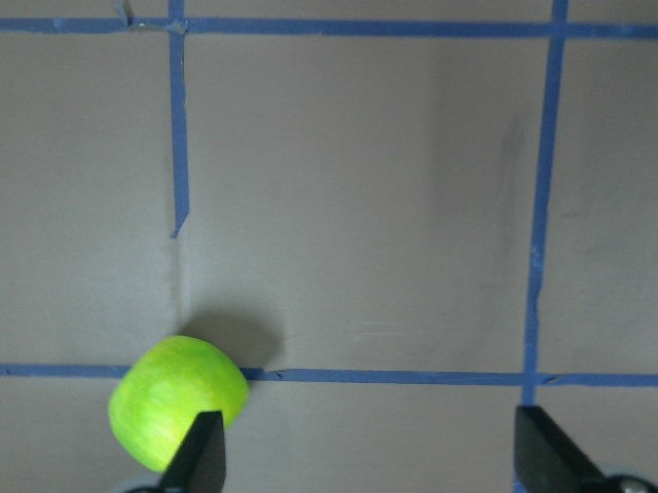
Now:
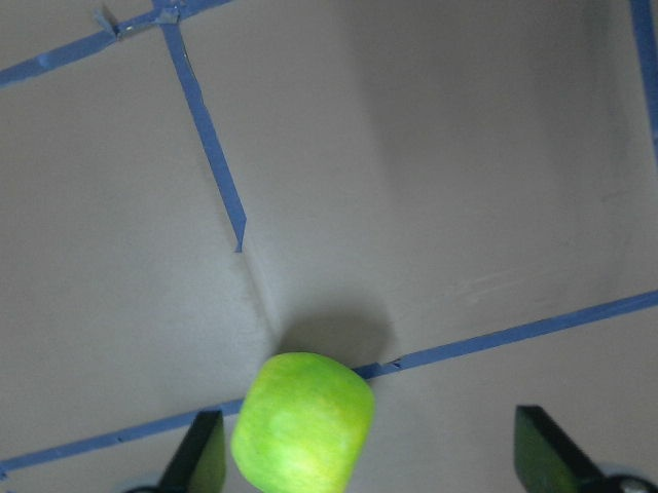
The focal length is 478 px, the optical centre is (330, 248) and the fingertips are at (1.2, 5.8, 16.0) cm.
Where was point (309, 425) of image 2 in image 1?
[183, 399]
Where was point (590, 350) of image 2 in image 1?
[441, 408]
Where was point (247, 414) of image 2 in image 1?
[132, 376]
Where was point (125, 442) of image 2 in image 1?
[12, 376]
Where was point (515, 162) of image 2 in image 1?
[420, 236]
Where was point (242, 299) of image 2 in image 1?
[162, 279]
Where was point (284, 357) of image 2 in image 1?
[182, 339]
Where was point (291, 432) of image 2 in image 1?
[165, 401]
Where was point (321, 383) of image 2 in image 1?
[205, 367]
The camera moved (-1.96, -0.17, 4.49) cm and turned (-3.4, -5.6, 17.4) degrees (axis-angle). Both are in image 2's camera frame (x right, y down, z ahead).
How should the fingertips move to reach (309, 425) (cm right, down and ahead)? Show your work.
In image 1: (183, 399)
Lens distortion: small
Without the rotation = (183, 399) rotated by (3.4, 5.6, -17.4) degrees = (280, 395)
Parallax in y = 395 − 425 = -30 px
Pixels from centre = 395 − 248 = 147 px
Depth = (focal length × move down − pixels from centre × move ahead) ÷ parallax = (478 × (-0.17) − 147 × 4.49) ÷ (-30) = (-81.26 − 660.03) ÷ (-30) = -741.29 ÷ (-30) = 24.7 cm
Right of the camera = (x − centre x) × depth ÷ focal length = (309 − 330) × 24.7 ÷ 478 = -1.1 cm
Down from the camera = (y − centre y) × depth ÷ focal length = (425 − 248) × 24.7 ÷ 478 = 9.1 cm
From the fingertips = (right, down, depth) − fingertips = (-1.1, 9.1, 24.7) − (1.2, 5.8, 16.0) = (-2.3, 3.3, 8.7) cm
Would closing now pinch that exact spot? no
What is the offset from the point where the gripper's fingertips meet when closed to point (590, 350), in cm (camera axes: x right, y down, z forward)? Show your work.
In image 1: (441, 408)
Lens distortion: small
Without the rotation = (441, 408) rotated by (3.4, 5.6, -17.4) degrees = (528, 334)
Parallax in x = 528 − 590 = -62 px
Pixels from centre = 528 − 330 = 198 px
Depth = (focal length × move right − pixels from centre × move ahead) ÷ parallax = (478 × (-1.96) − 198 × 4.49) ÷ (-62) = (-936.88 − 889.02) ÷ (-62) = -1825.9 ÷ (-62) = 29.5 cm
Right of the camera = (x − centre x) × depth ÷ focal length = (590 − 330) × 29.5 ÷ 478 = 16.0 cm
Down from the camera = (y − centre y) × depth ÷ focal length = (350 − 248) × 29.5 ÷ 478 = 6.3 cm
From the fingertips = (right, down, depth) − fingertips = (16.0, 6.3, 29.5) − (1.2, 5.8, 16.0) = (14.8, 0.5, 13.5) cm
Would closing now pinch that exact spot? no
